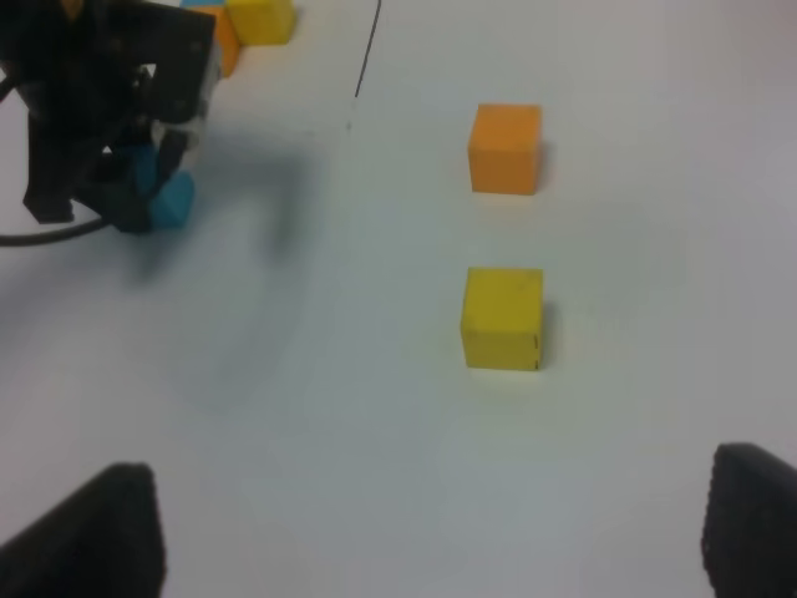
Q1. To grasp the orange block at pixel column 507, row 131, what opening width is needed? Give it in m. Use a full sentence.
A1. A gripper closing on the orange block at pixel column 507, row 131 needs an opening of about 0.042 m.

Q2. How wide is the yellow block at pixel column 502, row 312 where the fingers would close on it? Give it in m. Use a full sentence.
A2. Side to side, the width of the yellow block at pixel column 502, row 312 is about 0.039 m.

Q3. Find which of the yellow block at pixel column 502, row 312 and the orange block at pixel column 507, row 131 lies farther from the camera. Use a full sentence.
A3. Depth comparison of the yellow block at pixel column 502, row 312 and the orange block at pixel column 507, row 131: the farther is the orange block.

